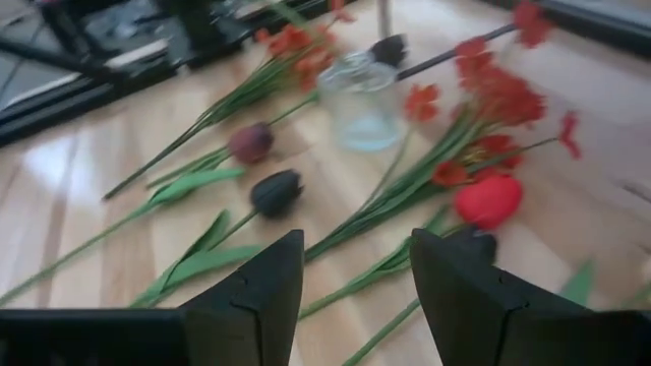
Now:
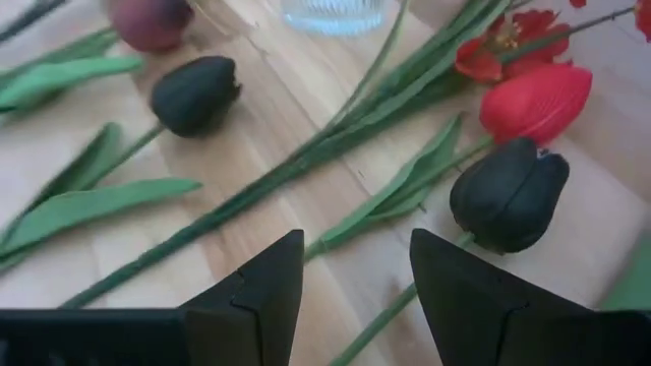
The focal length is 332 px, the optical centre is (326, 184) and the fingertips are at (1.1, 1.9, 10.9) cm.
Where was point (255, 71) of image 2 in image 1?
[312, 175]
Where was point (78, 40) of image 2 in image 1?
[205, 156]
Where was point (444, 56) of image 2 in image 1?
[429, 170]
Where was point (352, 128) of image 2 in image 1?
[371, 215]
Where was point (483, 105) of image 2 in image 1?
[456, 201]
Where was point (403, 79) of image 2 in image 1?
[404, 184]
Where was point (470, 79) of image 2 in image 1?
[445, 186]
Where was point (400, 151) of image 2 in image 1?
[402, 230]
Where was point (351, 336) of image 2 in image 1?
[362, 345]
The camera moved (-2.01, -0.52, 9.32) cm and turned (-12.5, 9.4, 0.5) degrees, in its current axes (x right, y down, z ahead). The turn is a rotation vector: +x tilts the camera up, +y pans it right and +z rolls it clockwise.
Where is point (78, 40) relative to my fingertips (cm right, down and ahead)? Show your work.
Same point in image 1: (205, 156)
Lens distortion: small
Corrected for the turn = (205, 156) rotated by (12.5, -9.4, -0.5) degrees = (130, 76)
Disparity in x = 130 - 78 = 52 px
Pixels from centre = 130 - 326 = -196 px
Depth = (focal length × move right - pixels from centre × move ahead) / disparity = (332 × (-2.01) - (-196) × 9.32) / 52 = (-667.32 - (-1826.72)) / 52 = 1159.4 / 52 = 22.3 cm
Right of the camera ≈ -16.9 cm
Down from the camera ≈ -9.8 cm
Offset = (right, down, depth) - fingertips = (-16.9, -9.8, 22.3) - (1.1, 1.9, 10.9) = (-18.0, -11.7, 11.4) cm
If I closed now, would that point be between the fingertips? no
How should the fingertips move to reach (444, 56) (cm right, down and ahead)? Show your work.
Same point in image 1: (429, 170)
Lens distortion: small
Corrected for the turn = (429, 170) rotated by (12.5, -9.4, -0.5) degrees = (373, 97)
Disparity in x = 373 - 444 = -71 px
Pixels from centre = 373 - 326 = 47 px
Depth = (focal length × move right - pixels from centre × move ahead) / disparity = (332 × (-2.01) - 47 × 9.32) / (-71) = (-667.32 - 438.04) / (-71) = -1105.36 / (-71) = 15.6 cm
Right of the camera = (x - centre x) × depth / focal length = (444 - 326) × 15.6 / 332 = 5.5 cm
Down from the camera = (y - centre y) × depth / focal length = (56 - 184) × 15.6 / 332 = -6.0 cm
Offset = (right, down, depth) - fingertips = (5.5, -6.0, 15.6) - (1.1, 1.9, 10.9) = (4.4, -7.9, 4.7) cm
If I closed now, would that point be between the fingertips? no
